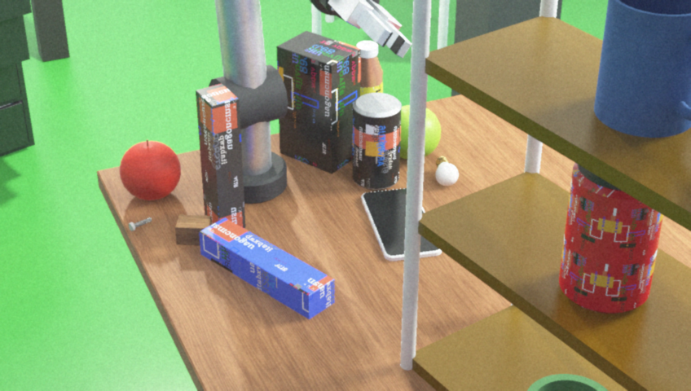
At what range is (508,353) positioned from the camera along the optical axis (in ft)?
4.346

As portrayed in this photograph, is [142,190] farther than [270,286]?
Yes

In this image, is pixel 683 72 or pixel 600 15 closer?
pixel 683 72

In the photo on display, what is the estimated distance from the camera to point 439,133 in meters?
1.688

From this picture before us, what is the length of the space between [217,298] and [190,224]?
0.130m

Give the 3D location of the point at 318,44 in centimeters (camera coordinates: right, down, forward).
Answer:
(-3.8, -20.9, 163.6)

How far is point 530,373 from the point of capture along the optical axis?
1.297 m

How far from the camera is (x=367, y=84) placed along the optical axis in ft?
5.628

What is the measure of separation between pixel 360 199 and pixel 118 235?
4.610 ft

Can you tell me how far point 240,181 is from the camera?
1520 mm

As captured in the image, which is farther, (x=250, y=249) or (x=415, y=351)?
(x=250, y=249)

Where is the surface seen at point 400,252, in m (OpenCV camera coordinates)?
(0.070, 0.073, 1.501)

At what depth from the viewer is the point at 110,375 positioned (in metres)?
2.465

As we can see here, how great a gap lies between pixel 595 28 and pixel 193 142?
146.0cm

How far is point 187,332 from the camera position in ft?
4.525

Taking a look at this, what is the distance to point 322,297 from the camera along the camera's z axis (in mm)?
1402

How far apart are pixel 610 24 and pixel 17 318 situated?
1950 millimetres

